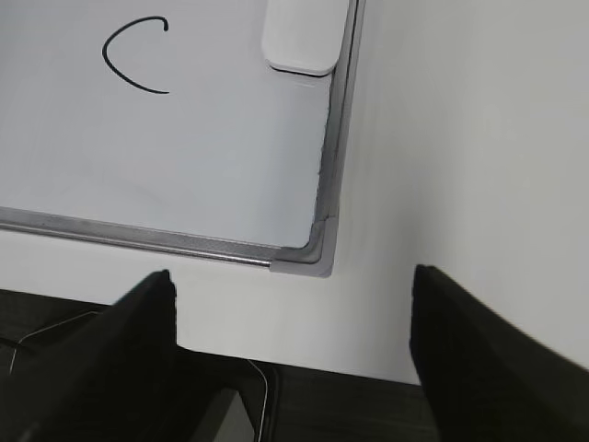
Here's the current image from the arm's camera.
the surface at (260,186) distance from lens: 0.363 m.
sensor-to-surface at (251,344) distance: 0.354 m.
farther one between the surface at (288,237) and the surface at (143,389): The surface at (288,237).
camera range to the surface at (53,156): 0.371 m.
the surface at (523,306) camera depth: 0.356 m.
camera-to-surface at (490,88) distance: 0.380 m.
